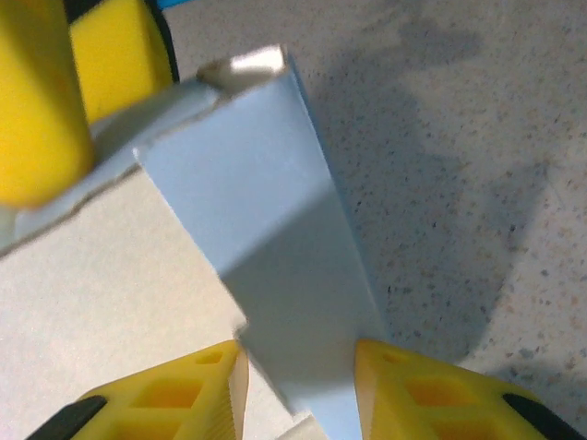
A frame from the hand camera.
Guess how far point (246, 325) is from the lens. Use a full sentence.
The camera is separated from point (246, 325) by 8.0 centimeters.

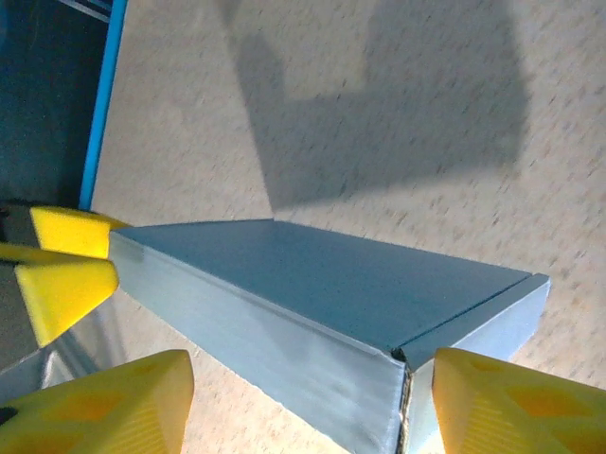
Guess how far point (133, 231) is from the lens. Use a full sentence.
The camera is separated from point (133, 231) by 21.0 centimeters.

